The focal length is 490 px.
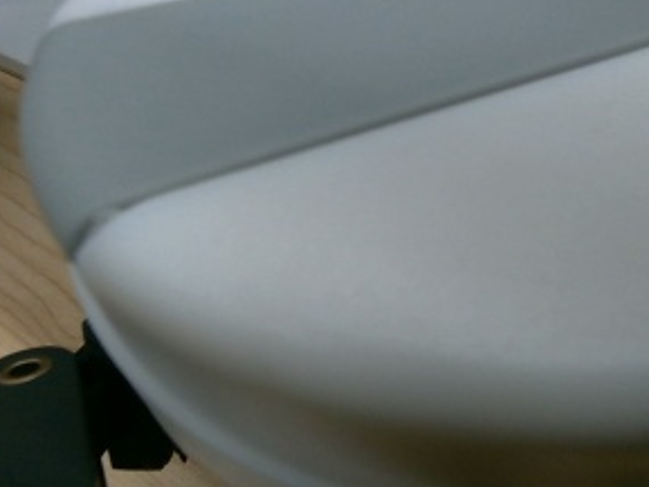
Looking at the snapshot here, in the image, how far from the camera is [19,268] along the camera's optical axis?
17.8 cm

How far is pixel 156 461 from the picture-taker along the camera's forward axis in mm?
82

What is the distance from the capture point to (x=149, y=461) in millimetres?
82

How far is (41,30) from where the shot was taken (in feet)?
0.82

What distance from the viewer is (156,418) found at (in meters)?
0.08

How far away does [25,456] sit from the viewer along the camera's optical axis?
58 millimetres

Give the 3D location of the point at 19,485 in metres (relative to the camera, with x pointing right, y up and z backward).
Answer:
(-0.032, -0.025, -0.054)

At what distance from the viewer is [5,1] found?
26.9cm

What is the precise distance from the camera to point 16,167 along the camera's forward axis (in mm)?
210
